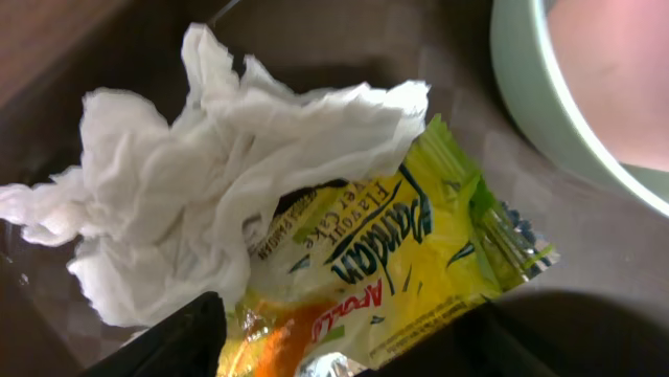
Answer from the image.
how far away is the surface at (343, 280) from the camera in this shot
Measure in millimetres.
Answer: 91 millimetres.
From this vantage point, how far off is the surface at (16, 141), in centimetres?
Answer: 12.0 centimetres.
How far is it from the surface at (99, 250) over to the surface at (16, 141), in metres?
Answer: 0.060 metres.
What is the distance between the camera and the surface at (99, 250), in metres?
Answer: 0.099 metres.
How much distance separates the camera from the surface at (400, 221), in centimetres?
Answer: 8.5 centimetres.
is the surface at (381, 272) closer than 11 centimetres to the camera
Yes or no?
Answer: Yes.
